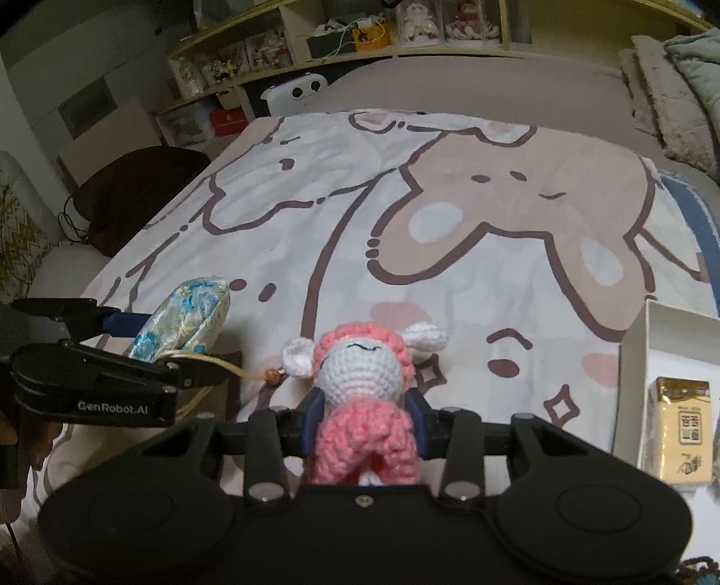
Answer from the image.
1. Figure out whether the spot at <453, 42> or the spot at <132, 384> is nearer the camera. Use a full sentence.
In this photo, of the spot at <132, 384> and the spot at <453, 42>, the one closer to the camera is the spot at <132, 384>.
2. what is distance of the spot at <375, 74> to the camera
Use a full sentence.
From the lens, the spot at <375, 74> is about 71.8 cm away.
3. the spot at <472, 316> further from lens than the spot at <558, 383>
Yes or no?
yes
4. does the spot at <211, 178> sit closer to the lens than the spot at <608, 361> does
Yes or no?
no
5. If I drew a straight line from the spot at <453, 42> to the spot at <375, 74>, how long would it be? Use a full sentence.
A string stretched from the spot at <453, 42> to the spot at <375, 74> would measure 32.9 cm.
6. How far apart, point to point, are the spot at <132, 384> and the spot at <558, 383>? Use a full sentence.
The distance from the spot at <132, 384> to the spot at <558, 383> is 25.8 cm.
